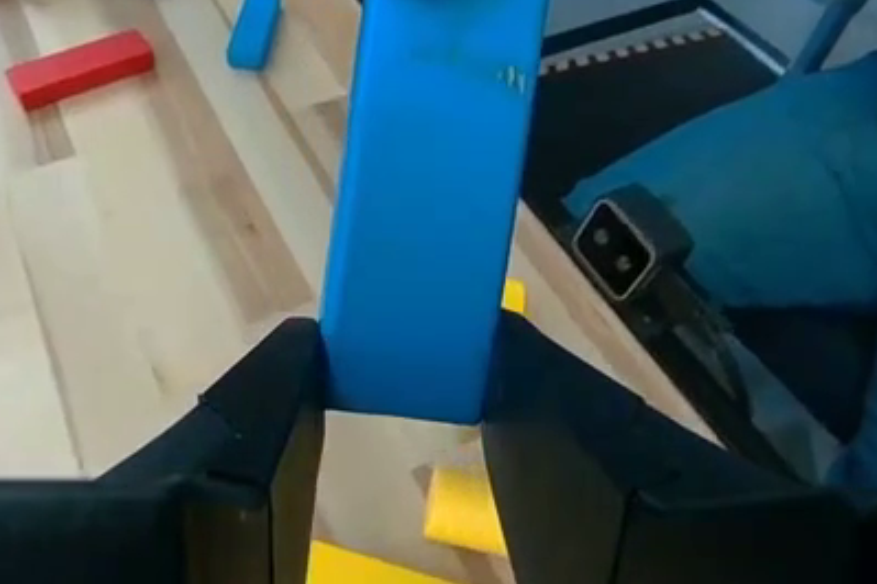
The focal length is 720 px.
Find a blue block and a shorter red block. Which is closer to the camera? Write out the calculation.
Blue block: at (449, 29), depth ≈ 9.3 cm
Shorter red block: at (49, 80), depth ≈ 44.5 cm
Compare the depths: 9.3 < 44.5
Closer to the camera: blue block
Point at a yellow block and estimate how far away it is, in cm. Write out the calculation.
Position in the image: (458, 521)
Endpoints: (462, 545), (476, 472)
Span in the image = √((476 − 462)² + (545 − 472)²) = 74 px
Actual span ≈ 2.9 cm
Depth = focal length × actual span ÷ span in the image = 720 × 2.9 ÷ 74 = 28.2 cm
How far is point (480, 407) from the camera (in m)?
0.10
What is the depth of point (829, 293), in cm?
70.3
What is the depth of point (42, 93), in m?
0.44
